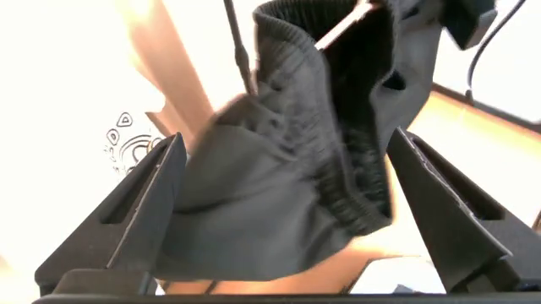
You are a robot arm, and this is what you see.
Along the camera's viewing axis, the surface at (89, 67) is 472mm out.
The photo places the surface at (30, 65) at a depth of 351mm.
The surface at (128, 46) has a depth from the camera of 705mm.
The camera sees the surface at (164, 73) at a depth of 808mm.
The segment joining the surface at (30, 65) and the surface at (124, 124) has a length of 194mm.
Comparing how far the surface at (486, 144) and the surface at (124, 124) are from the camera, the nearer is the surface at (124, 124).
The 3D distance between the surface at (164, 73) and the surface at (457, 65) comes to 1361mm.
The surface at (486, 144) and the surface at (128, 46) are 1589mm apart.
